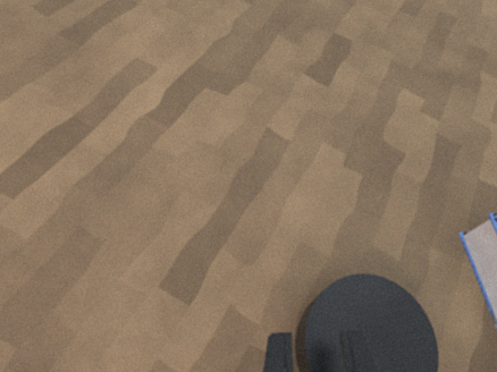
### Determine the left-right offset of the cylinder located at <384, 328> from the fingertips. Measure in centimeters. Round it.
Should be 3cm to the right.

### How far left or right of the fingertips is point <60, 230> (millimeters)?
Just about 115mm to the left.

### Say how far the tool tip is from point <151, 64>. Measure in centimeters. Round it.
About 19cm.

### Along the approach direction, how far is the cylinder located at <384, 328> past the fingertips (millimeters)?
About 16mm.

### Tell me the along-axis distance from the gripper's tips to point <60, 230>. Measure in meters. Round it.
Roughly 0.06m ahead of the tips.

